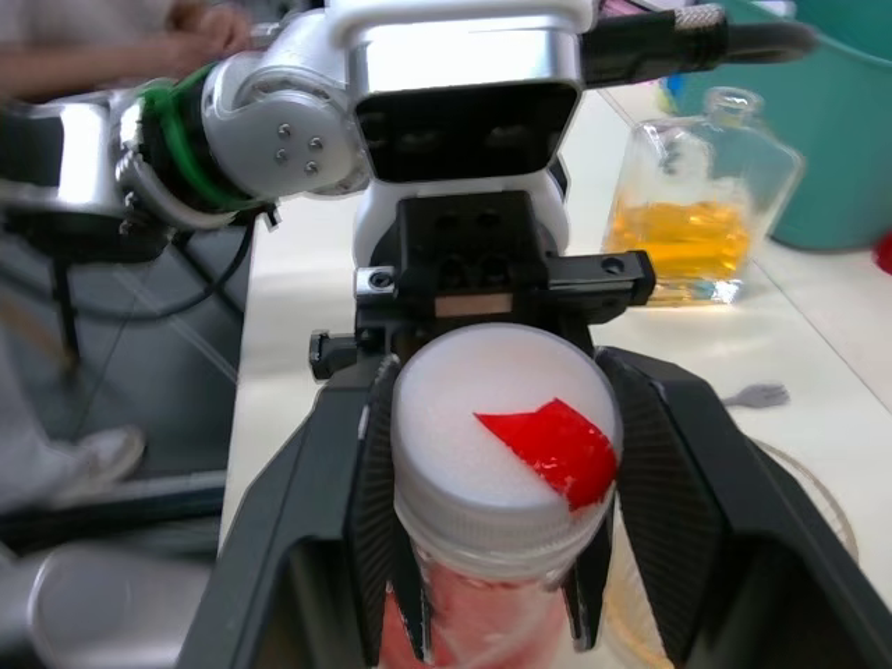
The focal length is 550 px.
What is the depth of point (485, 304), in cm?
13.1
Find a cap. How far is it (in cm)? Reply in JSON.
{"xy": [503, 432], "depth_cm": 8.1}
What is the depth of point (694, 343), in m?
0.379
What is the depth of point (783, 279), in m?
0.432
